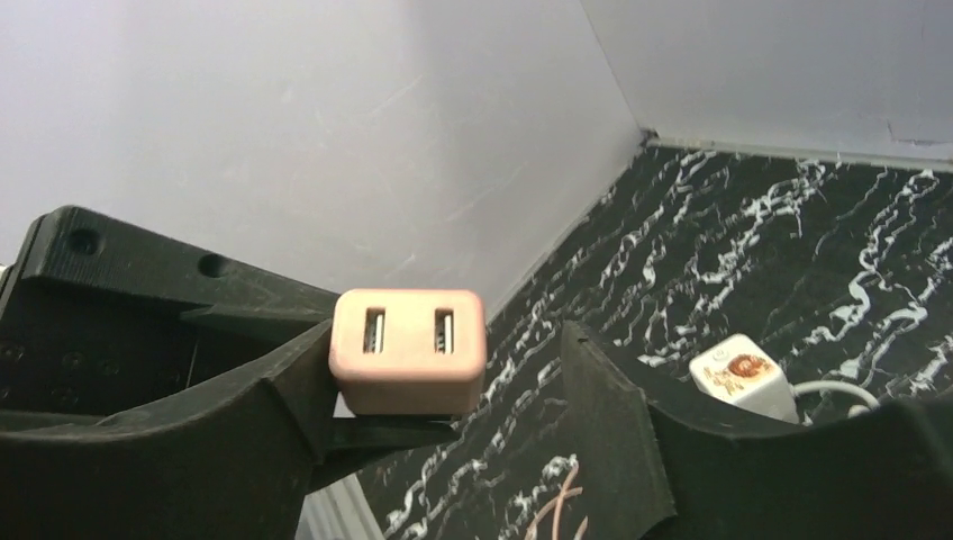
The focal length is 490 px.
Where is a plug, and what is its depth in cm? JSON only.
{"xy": [408, 332], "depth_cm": 12.5}
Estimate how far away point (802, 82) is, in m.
0.583
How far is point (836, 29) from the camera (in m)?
0.514
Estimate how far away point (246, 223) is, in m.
0.592
